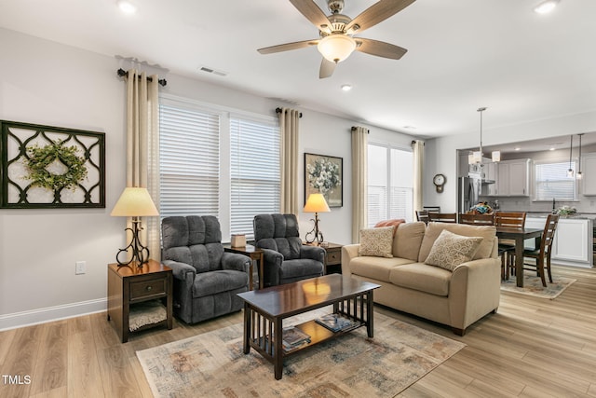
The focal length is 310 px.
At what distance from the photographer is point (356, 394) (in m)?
1.94

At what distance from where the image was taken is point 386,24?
108 inches

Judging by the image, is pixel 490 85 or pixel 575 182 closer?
pixel 490 85

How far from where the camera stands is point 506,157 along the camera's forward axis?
8812 mm

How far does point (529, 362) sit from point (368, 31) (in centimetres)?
305

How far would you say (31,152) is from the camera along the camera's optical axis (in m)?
2.97

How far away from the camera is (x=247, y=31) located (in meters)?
2.88

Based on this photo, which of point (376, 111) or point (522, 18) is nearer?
point (522, 18)

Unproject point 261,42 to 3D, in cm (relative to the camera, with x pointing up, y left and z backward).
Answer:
(156, 37, -308)

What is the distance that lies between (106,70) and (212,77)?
1168 millimetres

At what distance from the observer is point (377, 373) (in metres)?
2.18

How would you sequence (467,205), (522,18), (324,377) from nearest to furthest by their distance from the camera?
(324,377)
(522,18)
(467,205)

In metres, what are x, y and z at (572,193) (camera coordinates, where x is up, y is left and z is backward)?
(0.14, -6.69, -7.53)

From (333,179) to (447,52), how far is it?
2771 mm

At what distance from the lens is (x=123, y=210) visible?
282 cm

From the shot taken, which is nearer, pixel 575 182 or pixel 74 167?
pixel 74 167

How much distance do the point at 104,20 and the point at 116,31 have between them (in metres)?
0.16

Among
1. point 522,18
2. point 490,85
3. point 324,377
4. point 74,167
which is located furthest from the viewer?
point 490,85

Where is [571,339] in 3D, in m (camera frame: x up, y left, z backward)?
(-1.24, -2.42, -2.73)

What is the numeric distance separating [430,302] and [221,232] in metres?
2.57

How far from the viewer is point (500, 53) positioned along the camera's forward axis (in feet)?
10.7

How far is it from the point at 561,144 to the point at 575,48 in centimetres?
548

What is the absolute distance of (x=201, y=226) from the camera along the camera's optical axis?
365 centimetres
